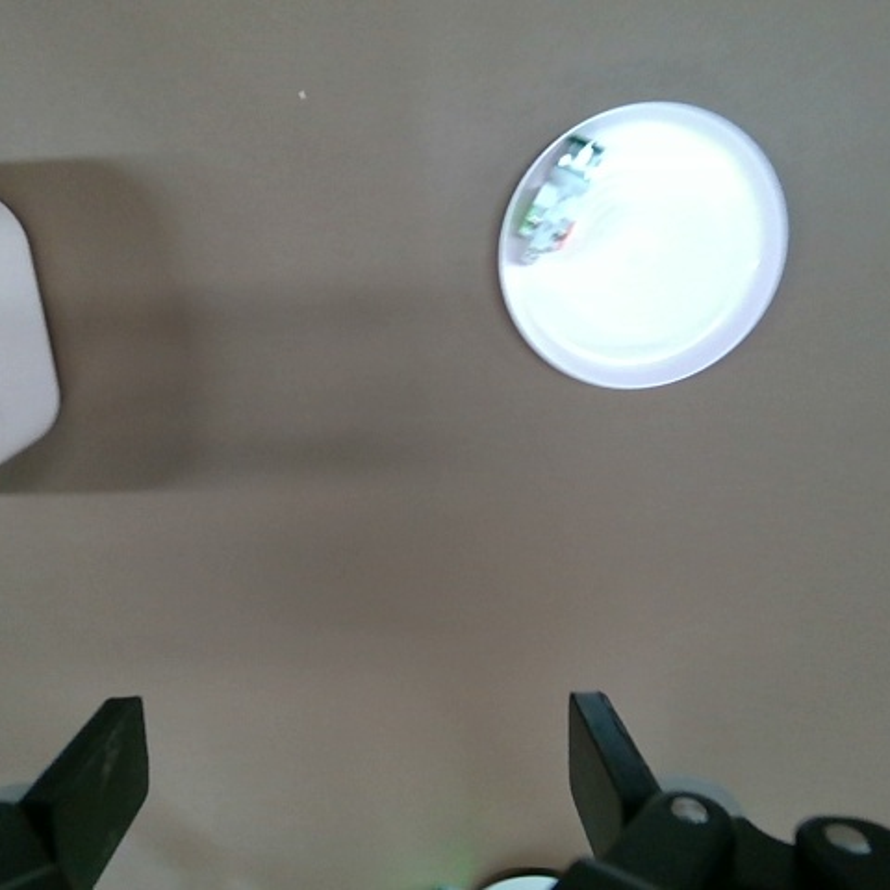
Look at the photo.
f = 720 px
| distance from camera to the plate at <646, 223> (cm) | 48 |
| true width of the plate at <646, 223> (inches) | 7 |
